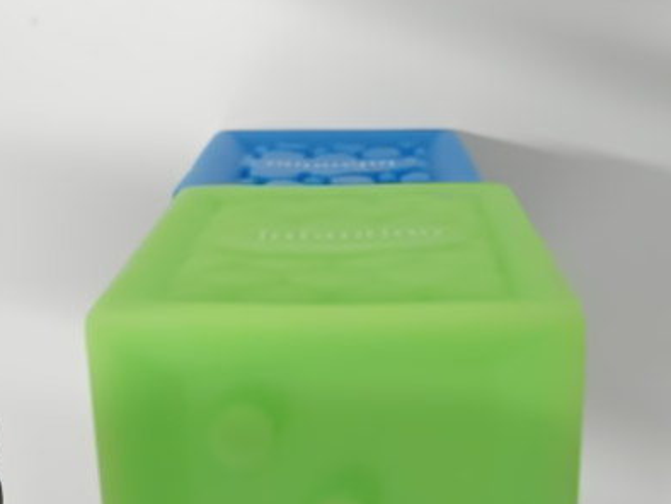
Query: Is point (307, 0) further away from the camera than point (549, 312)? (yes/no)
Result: Yes
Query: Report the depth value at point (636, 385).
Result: Approx. 0.209 m
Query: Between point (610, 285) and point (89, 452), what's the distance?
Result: Approx. 0.133 m
